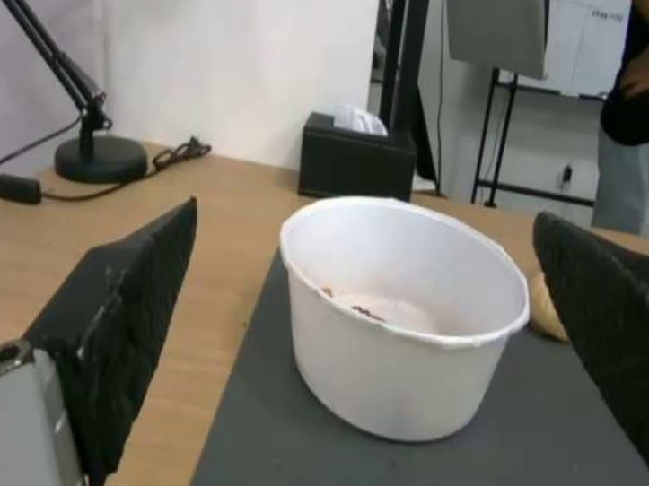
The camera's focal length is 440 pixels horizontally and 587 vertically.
Q1. Along the viewing direction, how far away is the spot at 431,287, in mm? Leave out the unit.
A1. 486

Q2. The spot at 78,211 vs the spot at 381,205: is the first one farther from the camera?
A2. yes

Q3. What's the depth of the spot at 67,345 in this frame, in mm? Leave out the unit.
A3. 80

Q4. At what distance from the camera does the spot at 24,270 appear, in mm? Leave out the unit.
A4. 480

